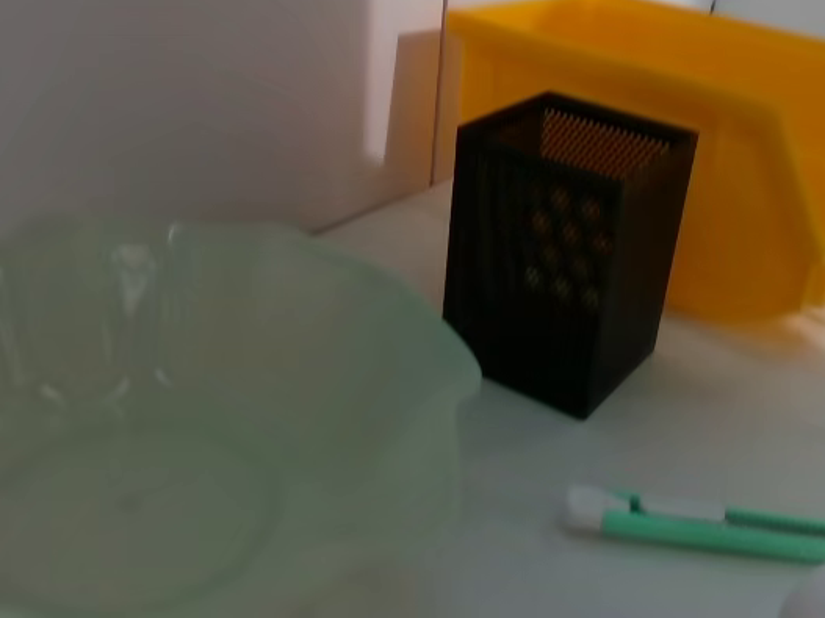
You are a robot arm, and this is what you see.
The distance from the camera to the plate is 33.6 centimeters.
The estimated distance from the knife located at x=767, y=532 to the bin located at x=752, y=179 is 15.5 centimeters.
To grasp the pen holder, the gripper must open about 9.7 centimeters.
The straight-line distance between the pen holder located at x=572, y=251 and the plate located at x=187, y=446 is 15.3 centimeters.
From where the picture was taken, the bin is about 40.8 centimeters away.
